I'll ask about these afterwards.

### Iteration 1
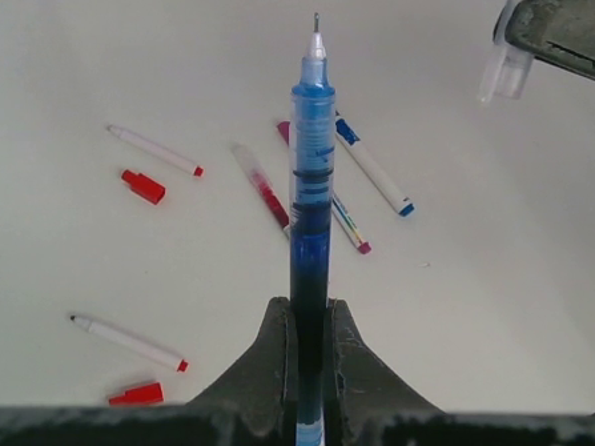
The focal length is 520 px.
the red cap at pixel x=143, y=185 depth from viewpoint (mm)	409
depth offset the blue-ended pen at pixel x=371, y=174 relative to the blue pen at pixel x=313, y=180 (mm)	364
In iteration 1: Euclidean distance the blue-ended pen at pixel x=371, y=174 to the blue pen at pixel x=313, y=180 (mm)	371
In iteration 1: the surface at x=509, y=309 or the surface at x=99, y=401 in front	surface at x=99, y=401

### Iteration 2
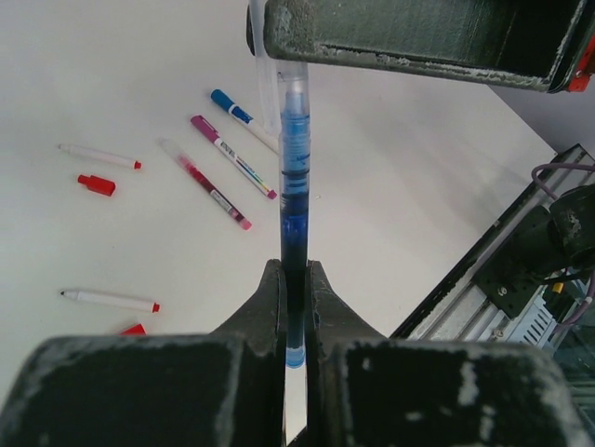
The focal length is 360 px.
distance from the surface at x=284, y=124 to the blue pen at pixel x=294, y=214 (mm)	29

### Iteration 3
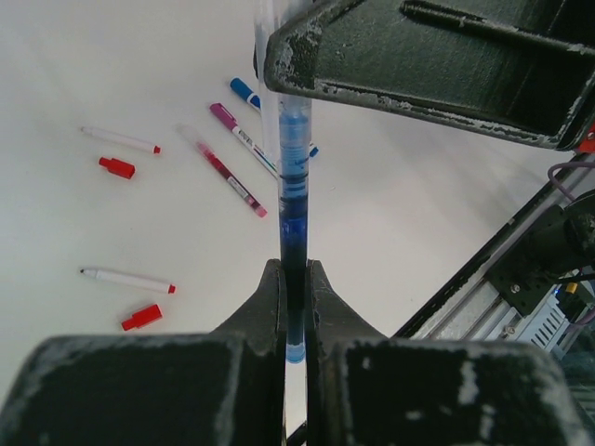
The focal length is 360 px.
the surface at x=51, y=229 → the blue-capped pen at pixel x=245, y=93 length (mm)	270
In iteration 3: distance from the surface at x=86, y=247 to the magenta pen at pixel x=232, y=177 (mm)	164
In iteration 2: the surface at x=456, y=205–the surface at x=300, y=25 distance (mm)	485
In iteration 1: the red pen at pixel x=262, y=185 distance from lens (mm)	443
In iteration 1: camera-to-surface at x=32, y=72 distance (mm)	440
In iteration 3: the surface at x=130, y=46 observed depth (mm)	453
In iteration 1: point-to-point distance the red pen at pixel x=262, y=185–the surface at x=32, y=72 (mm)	211
